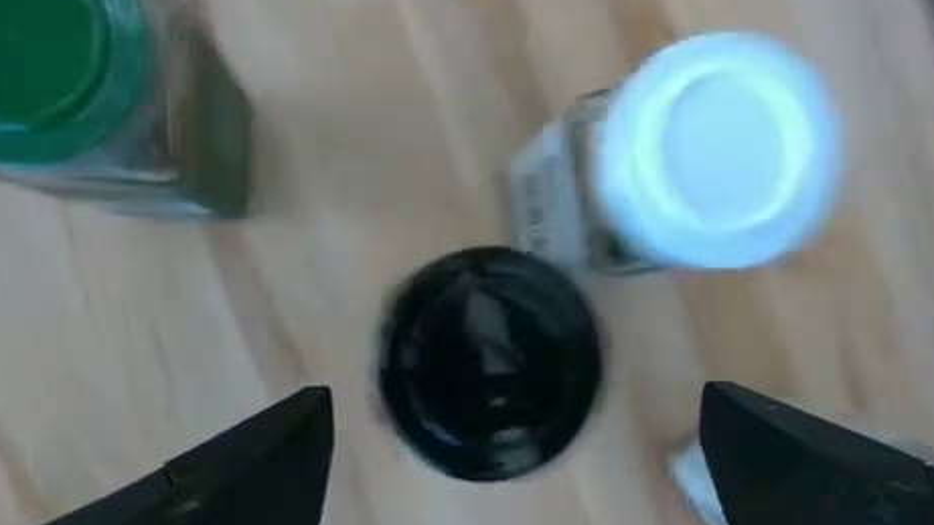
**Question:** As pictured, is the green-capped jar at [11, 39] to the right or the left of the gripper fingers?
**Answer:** left

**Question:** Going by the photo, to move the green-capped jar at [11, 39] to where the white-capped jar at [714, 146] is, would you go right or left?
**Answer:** right

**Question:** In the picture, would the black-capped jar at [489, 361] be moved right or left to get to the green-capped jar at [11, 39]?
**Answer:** left

